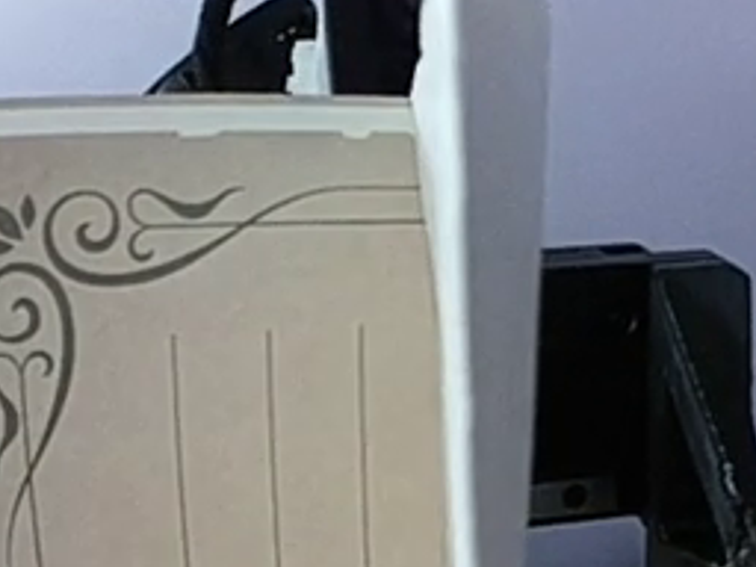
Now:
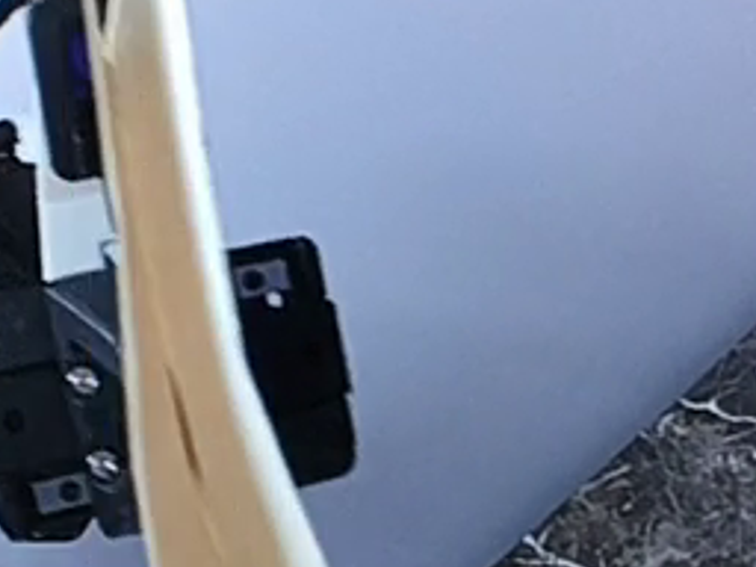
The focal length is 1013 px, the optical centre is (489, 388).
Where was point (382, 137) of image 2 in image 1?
[633, 92]
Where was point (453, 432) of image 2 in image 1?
hidden
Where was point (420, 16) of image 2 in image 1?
out of view
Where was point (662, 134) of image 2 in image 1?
out of view
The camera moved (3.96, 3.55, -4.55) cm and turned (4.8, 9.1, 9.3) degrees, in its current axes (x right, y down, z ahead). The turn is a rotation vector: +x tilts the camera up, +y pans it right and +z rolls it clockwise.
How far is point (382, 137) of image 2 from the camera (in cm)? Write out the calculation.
Same point in image 1: (633, 92)
Lens distortion: too large to triangulate
Depth ≈ 71.4 cm
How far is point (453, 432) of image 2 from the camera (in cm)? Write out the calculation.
Same point in image 1: hidden, so can't triangulate
Depth ≈ 78.5 cm
